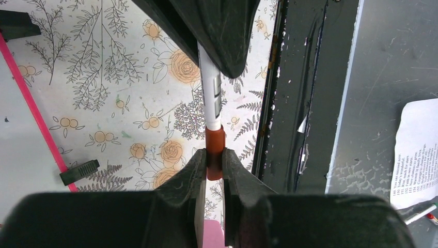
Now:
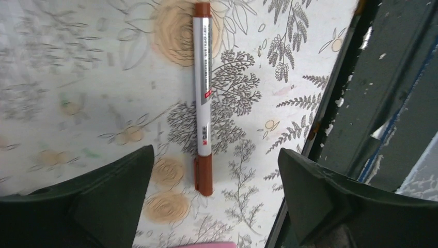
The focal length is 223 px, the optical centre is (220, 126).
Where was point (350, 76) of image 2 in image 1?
[275, 91]
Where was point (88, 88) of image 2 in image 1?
[132, 92]
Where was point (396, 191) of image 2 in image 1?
[327, 176]
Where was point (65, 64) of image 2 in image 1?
[124, 79]
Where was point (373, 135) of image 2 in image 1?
[298, 130]
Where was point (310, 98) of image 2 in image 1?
[255, 104]
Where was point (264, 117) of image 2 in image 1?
[230, 114]
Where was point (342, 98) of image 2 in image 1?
[274, 105]
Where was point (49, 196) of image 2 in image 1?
on the gripper
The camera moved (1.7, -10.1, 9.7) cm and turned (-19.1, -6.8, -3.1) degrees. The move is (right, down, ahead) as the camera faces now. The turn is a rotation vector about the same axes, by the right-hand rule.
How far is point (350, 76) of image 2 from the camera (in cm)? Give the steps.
Match in image 1: (275, 91)
Lens distortion: small
Without the rotation = (275, 91) rotated by (19.1, 6.8, 3.1) degrees = (317, 8)
Shift in y = 8 - 76 = -68 px
Pixels from centre = 8 - 126 = -118 px
Depth = (focal length * move down - pixels from centre * move ahead) / shift = (223 * (-10.1) - (-118) * 9.7) / (-68) = (-2252.3 - (-1144.6)) / (-68) = -1107.7 / (-68) = 16.3 cm
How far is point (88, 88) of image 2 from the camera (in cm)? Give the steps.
Match in image 1: (132, 92)
Lens distortion: small
Without the rotation = (132, 92) rotated by (19.1, 6.8, 3.1) degrees = (157, 7)
Shift in y = 7 - 88 = -81 px
Pixels from centre = 7 - 126 = -119 px
Depth = (focal length * move down - pixels from centre * move ahead) / shift = (223 * (-10.1) - (-119) * 9.7) / (-81) = (-2252.3 - (-1154.3)) / (-81) = -1098 / (-81) = 13.6 cm
